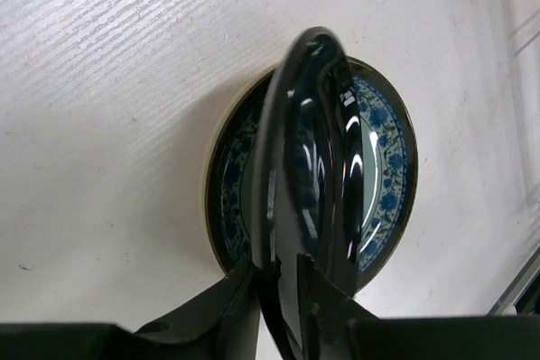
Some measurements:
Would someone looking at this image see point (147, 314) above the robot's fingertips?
no
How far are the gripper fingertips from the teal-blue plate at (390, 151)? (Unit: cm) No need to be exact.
about 13 cm
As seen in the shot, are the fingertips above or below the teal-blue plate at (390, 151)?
below
